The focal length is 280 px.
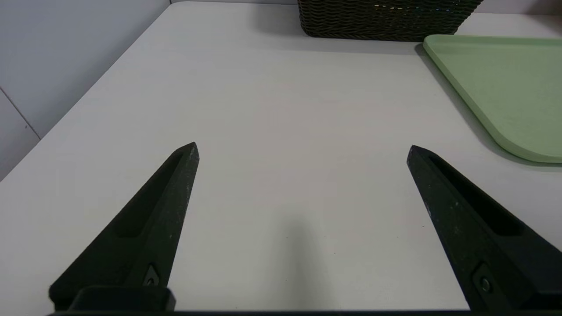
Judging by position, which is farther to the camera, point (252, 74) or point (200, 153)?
point (252, 74)

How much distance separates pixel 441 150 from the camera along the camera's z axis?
0.858 ft

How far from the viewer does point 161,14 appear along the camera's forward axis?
0.496 meters

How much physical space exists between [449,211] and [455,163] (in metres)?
0.187

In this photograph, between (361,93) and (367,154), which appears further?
(361,93)

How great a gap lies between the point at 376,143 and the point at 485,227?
0.195 meters

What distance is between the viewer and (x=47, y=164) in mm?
235

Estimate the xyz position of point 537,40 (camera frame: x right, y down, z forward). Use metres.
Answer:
(0.389, -0.181, 0.425)

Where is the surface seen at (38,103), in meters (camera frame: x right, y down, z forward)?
(-0.234, -0.054, 0.271)

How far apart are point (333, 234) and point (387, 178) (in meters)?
0.073

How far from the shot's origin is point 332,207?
0.212m

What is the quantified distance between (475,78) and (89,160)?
1.444 ft

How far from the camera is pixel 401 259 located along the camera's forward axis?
0.184 m

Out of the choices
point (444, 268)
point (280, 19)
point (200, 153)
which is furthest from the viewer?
point (280, 19)

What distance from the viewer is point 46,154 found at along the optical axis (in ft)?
0.800

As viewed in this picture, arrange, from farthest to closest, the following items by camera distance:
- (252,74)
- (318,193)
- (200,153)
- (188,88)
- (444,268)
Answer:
(252,74) > (188,88) > (200,153) > (318,193) > (444,268)

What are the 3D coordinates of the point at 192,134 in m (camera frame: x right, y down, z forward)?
(-0.083, -0.023, 0.267)

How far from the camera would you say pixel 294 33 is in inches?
17.60

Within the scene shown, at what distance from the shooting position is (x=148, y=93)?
1.034 feet

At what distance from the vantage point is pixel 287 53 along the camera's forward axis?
1.304 ft

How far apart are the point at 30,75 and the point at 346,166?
0.302 metres

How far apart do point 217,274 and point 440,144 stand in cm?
22.9

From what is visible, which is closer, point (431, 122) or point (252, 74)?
point (431, 122)
